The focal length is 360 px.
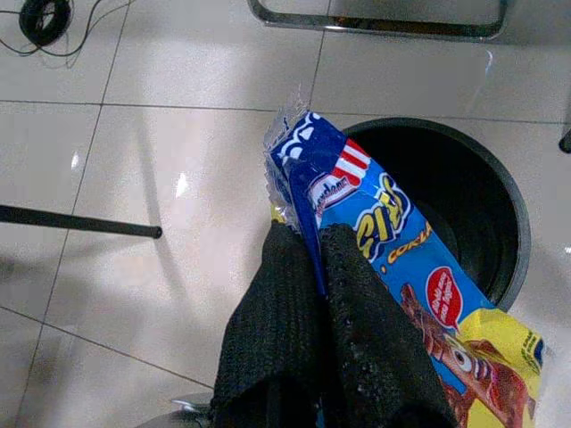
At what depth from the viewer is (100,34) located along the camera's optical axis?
0.999m

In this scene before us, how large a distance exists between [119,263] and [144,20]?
639 millimetres

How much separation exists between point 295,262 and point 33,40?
1.380 meters

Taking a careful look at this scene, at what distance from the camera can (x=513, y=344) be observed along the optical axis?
0.498ft

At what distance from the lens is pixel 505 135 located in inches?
23.84

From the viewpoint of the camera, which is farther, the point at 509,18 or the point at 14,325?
the point at 14,325

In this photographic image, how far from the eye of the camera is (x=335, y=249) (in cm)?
7.9

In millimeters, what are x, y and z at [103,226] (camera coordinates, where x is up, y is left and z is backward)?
(-28, 342, -675)

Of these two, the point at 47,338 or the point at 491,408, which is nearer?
the point at 491,408

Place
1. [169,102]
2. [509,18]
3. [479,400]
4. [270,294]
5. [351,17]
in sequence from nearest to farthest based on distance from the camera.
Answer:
[270,294], [479,400], [509,18], [351,17], [169,102]

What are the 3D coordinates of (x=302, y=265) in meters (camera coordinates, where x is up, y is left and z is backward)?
(-0.011, -0.004, -0.074)

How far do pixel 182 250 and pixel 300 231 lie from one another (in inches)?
28.99

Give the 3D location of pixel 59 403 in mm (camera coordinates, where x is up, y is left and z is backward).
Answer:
(-457, 535, -853)

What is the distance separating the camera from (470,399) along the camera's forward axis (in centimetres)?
12.5

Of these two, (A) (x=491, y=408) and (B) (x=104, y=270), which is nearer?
(A) (x=491, y=408)

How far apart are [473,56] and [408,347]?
732mm

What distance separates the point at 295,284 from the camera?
68mm

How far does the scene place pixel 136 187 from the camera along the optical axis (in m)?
0.865

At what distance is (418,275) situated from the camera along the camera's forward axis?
0.139 meters

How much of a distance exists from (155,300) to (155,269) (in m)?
0.067

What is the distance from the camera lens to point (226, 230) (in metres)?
0.757

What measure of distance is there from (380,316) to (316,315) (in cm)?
1.1

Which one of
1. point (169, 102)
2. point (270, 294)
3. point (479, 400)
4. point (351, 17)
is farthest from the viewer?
point (169, 102)
